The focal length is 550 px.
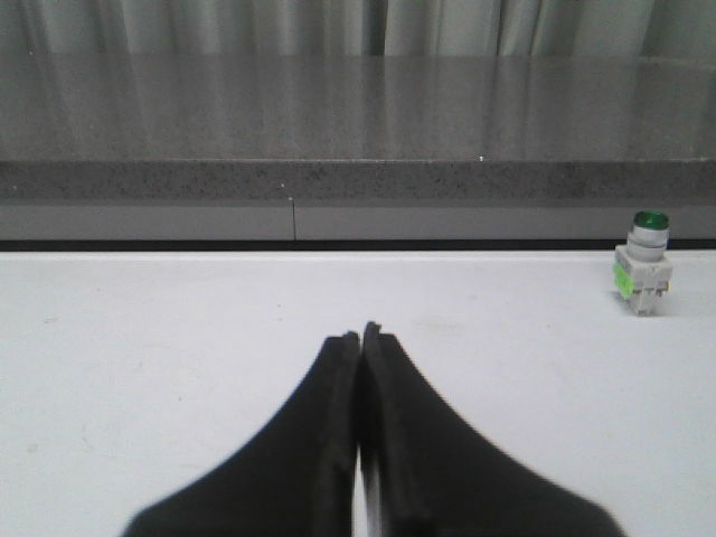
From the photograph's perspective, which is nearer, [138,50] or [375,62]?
[375,62]

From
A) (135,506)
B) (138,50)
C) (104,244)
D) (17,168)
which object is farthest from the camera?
(138,50)

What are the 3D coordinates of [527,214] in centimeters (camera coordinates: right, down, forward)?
(16.1, -2.8, 52.5)

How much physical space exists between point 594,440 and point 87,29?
112.7cm

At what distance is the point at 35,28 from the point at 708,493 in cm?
123.8

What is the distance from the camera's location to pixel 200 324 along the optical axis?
1.419 feet

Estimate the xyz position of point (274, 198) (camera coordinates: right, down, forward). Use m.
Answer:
(-0.079, -0.042, 0.515)

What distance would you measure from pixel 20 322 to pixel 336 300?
0.814ft

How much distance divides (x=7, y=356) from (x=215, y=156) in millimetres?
228

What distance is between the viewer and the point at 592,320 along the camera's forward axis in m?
0.44

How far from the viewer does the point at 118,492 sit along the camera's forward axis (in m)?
0.29

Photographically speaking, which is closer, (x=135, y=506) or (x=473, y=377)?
(x=135, y=506)

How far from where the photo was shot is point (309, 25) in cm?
105.2

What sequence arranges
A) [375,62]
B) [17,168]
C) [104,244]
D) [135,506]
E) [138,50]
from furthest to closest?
[138,50]
[375,62]
[104,244]
[17,168]
[135,506]

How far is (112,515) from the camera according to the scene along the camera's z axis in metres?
0.28

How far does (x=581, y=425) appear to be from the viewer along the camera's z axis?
340 mm

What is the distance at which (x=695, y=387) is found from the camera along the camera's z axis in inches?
14.56

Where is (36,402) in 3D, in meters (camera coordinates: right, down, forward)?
(-0.207, 0.102, 0.356)

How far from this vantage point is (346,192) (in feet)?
1.68

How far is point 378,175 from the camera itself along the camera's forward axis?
1.650 feet

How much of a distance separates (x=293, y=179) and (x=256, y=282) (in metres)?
0.10

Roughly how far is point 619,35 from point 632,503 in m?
1.02

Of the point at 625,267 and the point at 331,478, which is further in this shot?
the point at 625,267
